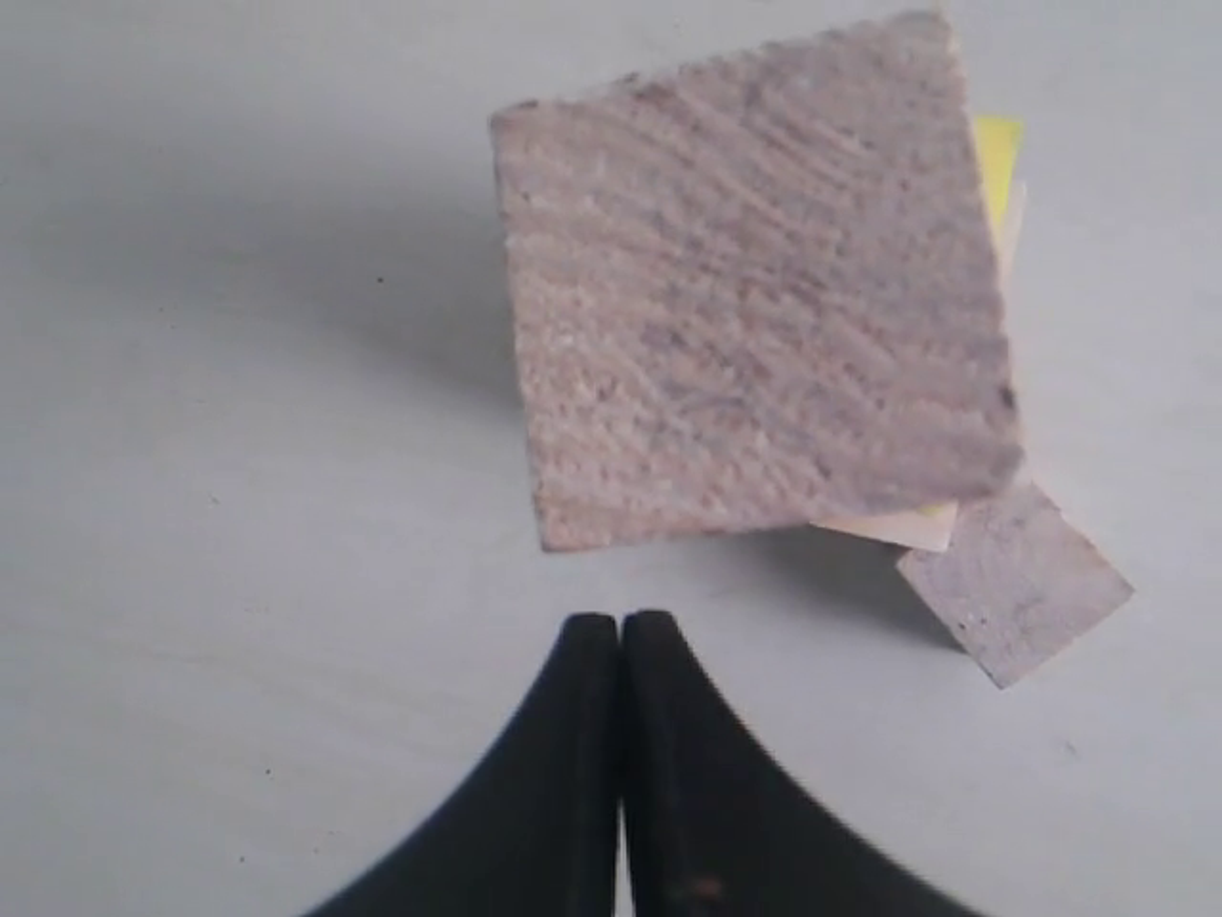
- Is the light-brown cube more than 4 centimeters wide, edge to edge?
- Yes
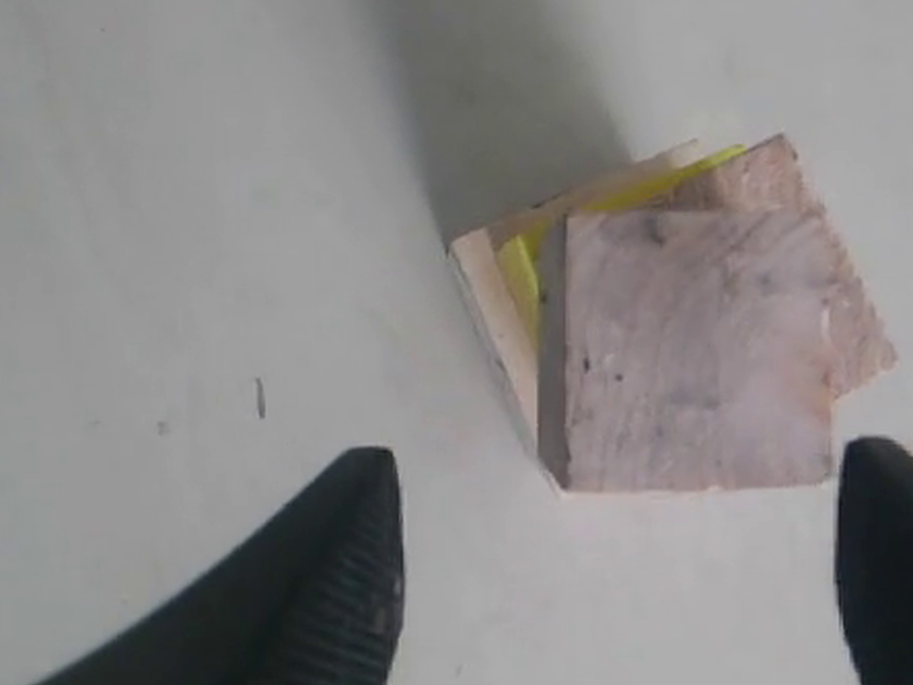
- Is the top cube more than 2 centimeters wide, edge to edge?
- Yes
